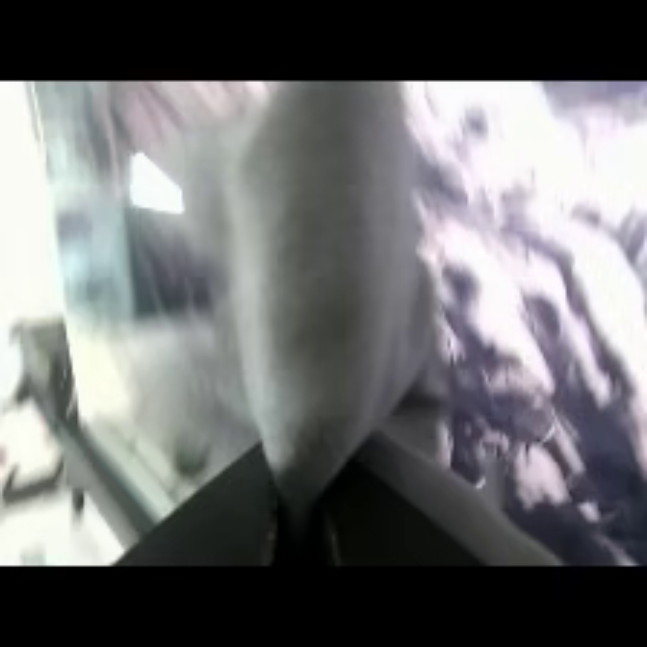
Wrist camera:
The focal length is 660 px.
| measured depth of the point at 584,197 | 250mm |
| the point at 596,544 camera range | 292mm |
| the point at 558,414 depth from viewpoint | 293mm |
